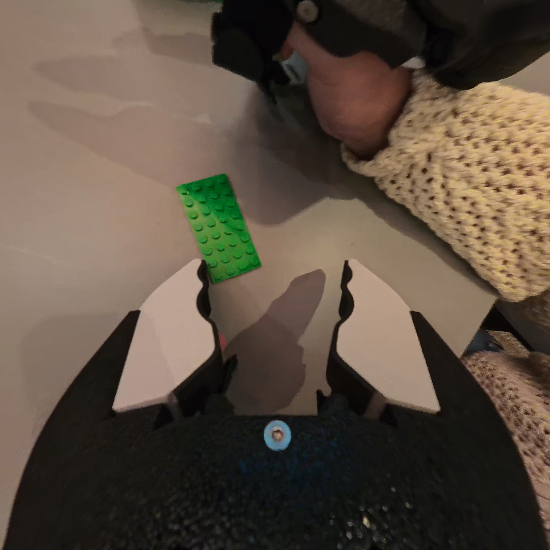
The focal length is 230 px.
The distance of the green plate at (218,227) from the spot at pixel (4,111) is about 13.1cm.
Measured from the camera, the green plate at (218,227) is 14.7cm away.
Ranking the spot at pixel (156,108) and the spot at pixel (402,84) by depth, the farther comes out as the spot at pixel (156,108).
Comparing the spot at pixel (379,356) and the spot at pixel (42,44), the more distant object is the spot at pixel (42,44).
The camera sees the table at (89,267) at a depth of 13.1cm.
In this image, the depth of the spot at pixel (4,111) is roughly 12.8cm.
